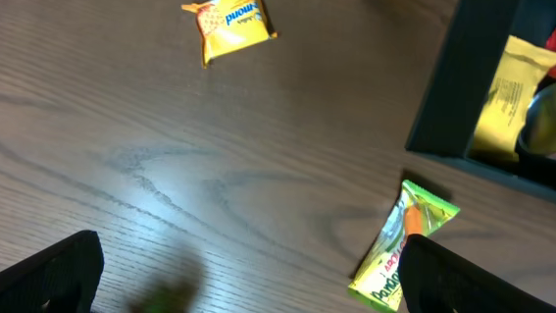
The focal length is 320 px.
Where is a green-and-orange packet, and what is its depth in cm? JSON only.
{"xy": [421, 213], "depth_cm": 29.2}
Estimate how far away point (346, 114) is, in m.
0.32
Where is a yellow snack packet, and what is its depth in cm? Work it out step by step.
Pixel: (231, 20)
Edge pixels: (201, 33), (262, 7)
Size in pixels = √((262 - 201)² + (33 - 7)²) = 66 px
Real size ≈ 6.0 cm
Distance from the camera = focal length · real size / size in pixels = 320 · 6.0 / 66 = 29.1 cm
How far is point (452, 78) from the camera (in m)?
0.28
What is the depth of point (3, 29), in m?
0.31
